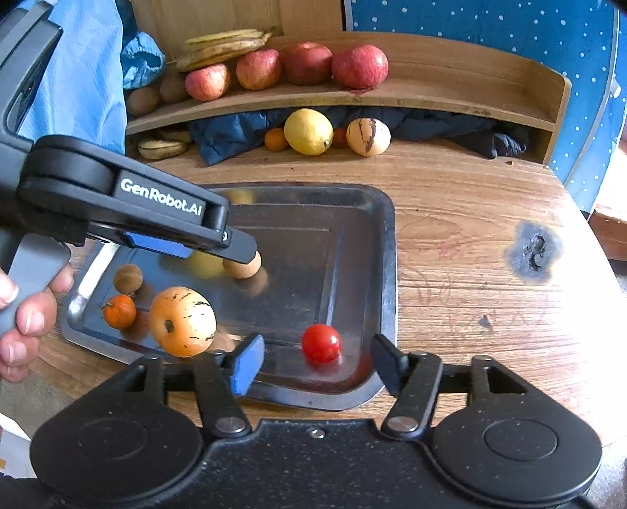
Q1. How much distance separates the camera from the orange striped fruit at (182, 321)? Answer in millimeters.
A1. about 168mm

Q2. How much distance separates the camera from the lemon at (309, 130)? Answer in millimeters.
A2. about 307mm

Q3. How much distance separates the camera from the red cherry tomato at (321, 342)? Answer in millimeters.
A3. about 173mm

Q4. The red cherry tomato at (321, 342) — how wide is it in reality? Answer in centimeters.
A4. about 2.4cm

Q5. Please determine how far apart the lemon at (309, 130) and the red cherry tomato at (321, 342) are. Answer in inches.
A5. about 9.5in

